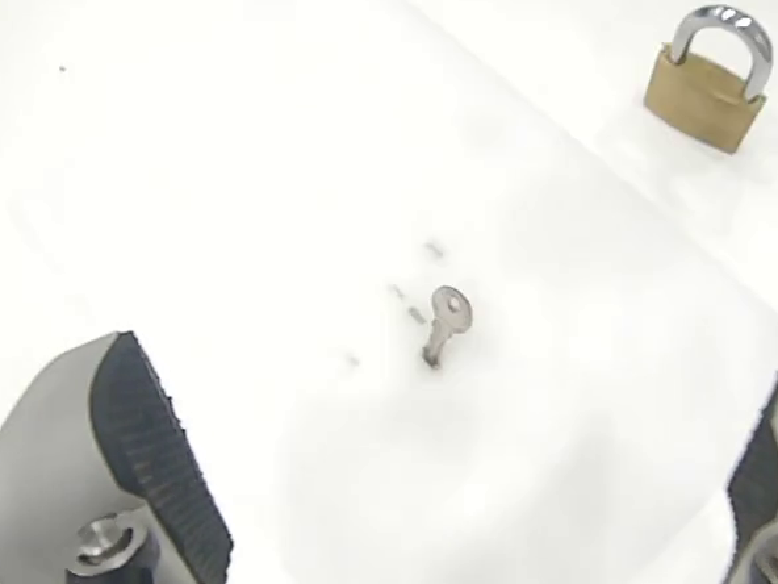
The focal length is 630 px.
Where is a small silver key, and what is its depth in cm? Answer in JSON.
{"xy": [454, 312], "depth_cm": 24.9}
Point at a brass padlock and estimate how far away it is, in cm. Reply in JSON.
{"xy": [693, 95], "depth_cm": 24.2}
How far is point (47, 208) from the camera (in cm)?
28.0
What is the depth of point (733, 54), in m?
0.272
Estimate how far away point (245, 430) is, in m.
0.254
